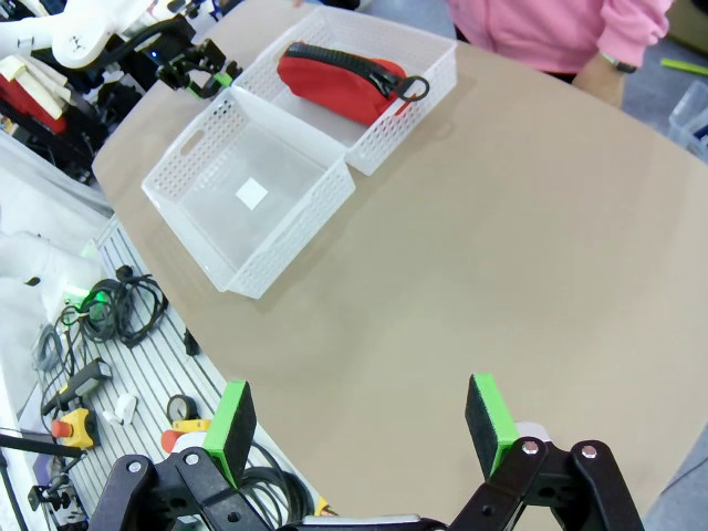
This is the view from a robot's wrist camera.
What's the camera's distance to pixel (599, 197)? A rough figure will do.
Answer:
394 millimetres.
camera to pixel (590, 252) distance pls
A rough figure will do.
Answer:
379 millimetres.
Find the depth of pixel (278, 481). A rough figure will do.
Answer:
526 millimetres.
